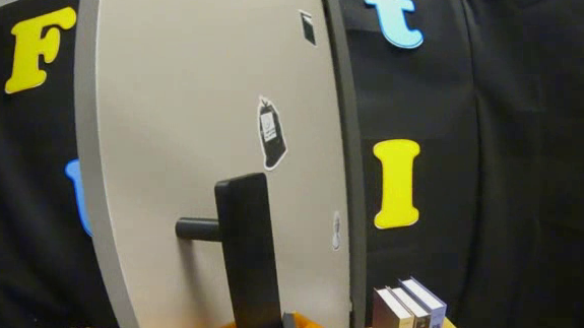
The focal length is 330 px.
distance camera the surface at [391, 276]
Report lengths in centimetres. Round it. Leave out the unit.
103
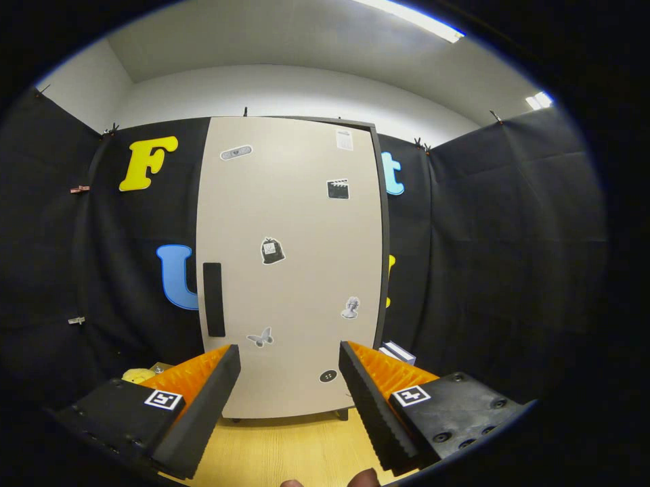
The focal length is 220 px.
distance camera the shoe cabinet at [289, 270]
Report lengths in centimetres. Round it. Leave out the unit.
36
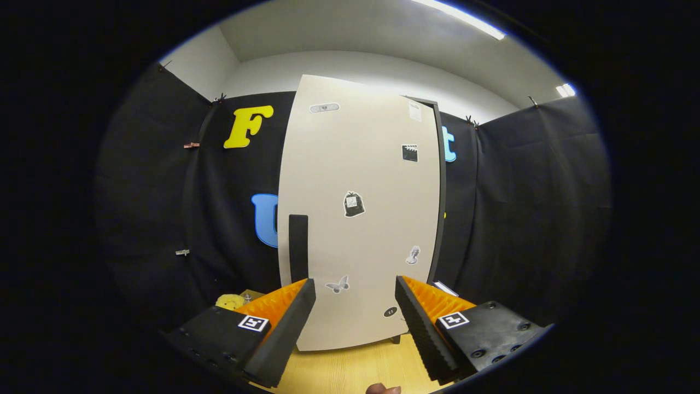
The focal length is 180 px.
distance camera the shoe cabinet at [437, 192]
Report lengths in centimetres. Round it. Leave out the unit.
41
